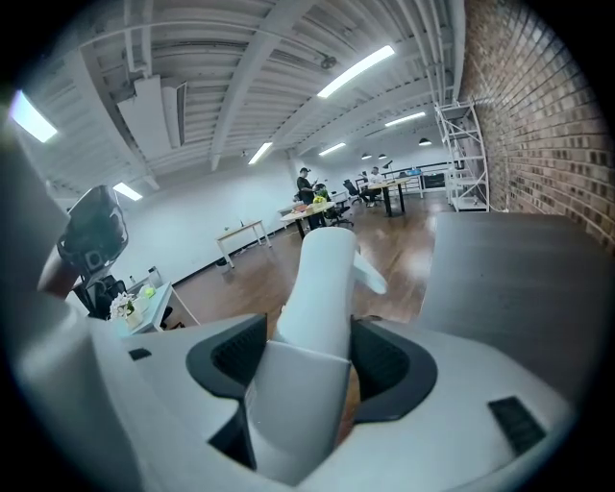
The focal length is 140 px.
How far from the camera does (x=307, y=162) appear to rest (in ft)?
17.710

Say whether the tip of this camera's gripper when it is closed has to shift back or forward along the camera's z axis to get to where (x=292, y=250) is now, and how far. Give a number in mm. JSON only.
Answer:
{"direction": "forward", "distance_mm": 3039}

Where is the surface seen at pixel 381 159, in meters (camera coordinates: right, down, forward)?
(2.840, -3.215, 4.743)

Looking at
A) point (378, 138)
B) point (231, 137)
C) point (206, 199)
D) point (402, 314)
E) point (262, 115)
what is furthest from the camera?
point (378, 138)

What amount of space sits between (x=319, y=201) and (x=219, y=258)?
3.596 metres

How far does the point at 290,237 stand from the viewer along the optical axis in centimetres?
409.0

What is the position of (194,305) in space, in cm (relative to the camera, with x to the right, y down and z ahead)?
(-202.9, 112.0, 207.6)

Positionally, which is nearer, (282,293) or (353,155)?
(282,293)

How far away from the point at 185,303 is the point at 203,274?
55.02 inches

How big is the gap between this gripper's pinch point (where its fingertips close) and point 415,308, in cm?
136.6

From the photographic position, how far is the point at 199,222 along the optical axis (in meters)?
3.586

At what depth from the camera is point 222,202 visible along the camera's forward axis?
3933 mm

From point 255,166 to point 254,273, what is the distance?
372.4 centimetres

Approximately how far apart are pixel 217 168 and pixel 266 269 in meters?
3.581

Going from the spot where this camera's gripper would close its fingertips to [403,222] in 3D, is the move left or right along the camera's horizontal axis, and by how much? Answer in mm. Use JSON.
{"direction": "right", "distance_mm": 1942}

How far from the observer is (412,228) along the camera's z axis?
7.419 ft

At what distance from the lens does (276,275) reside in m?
2.314

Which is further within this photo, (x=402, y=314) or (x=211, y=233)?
(x=211, y=233)

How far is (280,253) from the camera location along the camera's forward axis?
126.67 inches

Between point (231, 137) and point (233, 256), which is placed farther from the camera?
point (233, 256)

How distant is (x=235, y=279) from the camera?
261.5cm

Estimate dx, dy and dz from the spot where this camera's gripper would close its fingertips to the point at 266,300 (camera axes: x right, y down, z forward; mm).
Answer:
(-527, 694, 1650)

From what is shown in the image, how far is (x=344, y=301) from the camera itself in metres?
0.090

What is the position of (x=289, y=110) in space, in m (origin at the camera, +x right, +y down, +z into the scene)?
(-0.420, -3.029, 2.626)

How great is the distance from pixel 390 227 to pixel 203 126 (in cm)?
421.3

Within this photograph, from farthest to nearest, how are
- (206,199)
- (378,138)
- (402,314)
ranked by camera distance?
(378,138)
(206,199)
(402,314)

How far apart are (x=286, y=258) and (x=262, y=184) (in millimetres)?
3166
